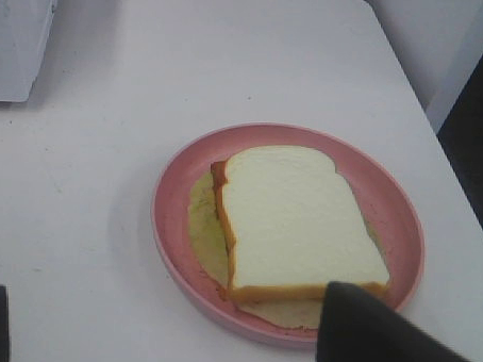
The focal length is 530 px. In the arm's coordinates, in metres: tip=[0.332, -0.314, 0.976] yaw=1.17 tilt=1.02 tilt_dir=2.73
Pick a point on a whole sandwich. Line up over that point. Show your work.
Whole sandwich: at (298, 225)
Spot straight below the gripper: below the image
Error right in the image: about 0.108 m
Error up in the image: about 0.162 m
Image right, in the arm's axes = (cos(yaw), sin(yaw)) = (cos(1.17), sin(1.17)) = (0.390, 0.921)
Image up, in the arm's axes = (-sin(yaw), cos(yaw)) = (-0.921, 0.390)
Move = error right * image right + error up * image up = 0.108 * (0.390, 0.921) + 0.162 * (-0.921, 0.390) = (-0.107, 0.163) m
New position = tip + move = (0.332, -0.314) + (-0.107, 0.163) = (0.225, -0.151) m
Distance to move = sqrt((-0.107)^2 + 0.163^2) = 0.195 m
Already lined up (within 0.02 m)? 0.195 >= 0.02, so no
